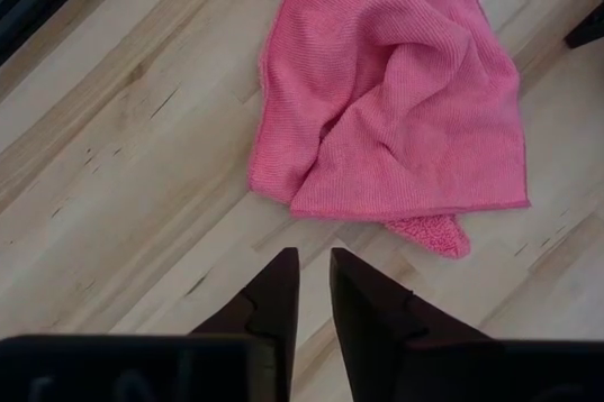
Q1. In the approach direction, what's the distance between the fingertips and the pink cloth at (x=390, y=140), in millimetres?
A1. 149 mm more.

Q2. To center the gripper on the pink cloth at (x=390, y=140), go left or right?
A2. My answer: right.

